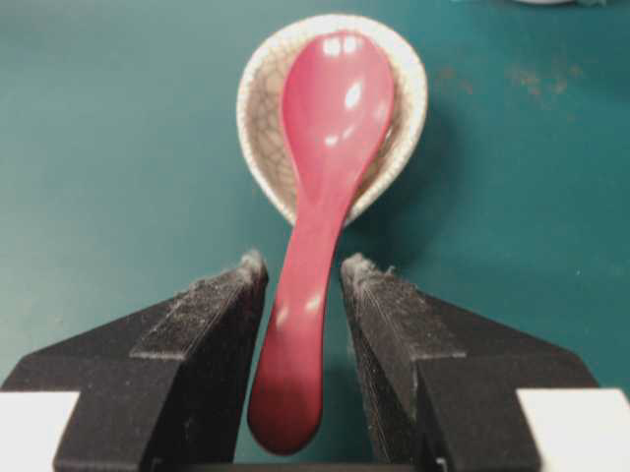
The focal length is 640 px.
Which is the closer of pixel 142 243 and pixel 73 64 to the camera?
pixel 142 243

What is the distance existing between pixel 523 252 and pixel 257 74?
0.366ft

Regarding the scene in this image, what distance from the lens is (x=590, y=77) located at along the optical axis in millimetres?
260

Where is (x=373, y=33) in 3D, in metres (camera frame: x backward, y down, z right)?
(-0.235, -0.078, 0.023)

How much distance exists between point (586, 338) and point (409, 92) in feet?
0.325

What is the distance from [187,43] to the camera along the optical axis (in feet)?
0.912

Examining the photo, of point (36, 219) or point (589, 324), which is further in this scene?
point (36, 219)

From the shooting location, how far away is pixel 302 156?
0.209m

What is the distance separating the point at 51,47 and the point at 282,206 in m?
0.148

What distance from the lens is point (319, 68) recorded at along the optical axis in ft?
0.739

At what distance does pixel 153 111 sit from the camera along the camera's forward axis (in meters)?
0.256

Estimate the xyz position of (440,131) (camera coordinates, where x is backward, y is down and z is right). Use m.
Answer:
(-0.246, -0.044, 0.050)

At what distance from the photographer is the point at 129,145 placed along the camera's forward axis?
0.247 metres

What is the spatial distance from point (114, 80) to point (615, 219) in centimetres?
20.2

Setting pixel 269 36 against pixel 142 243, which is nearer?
pixel 142 243

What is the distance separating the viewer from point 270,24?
283 millimetres

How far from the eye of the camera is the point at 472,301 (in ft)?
0.676
